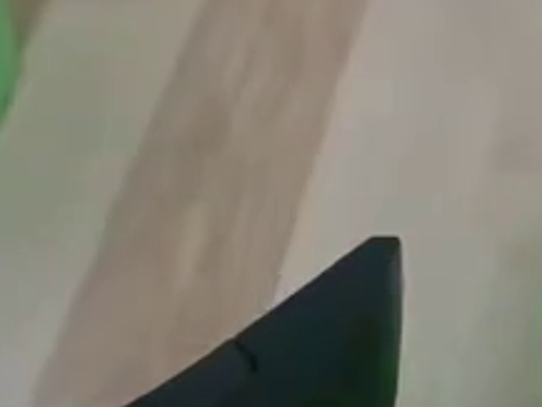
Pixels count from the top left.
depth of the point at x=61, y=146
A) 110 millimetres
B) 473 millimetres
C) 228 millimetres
C

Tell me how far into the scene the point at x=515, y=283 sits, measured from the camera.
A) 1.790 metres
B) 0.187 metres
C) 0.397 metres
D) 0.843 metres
B

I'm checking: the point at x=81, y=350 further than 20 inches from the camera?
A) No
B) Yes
A

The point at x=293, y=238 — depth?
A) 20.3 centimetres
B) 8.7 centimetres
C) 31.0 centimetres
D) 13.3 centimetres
A

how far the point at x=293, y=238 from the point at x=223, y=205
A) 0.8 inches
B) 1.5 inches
A

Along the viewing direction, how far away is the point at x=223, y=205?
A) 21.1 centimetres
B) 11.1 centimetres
A

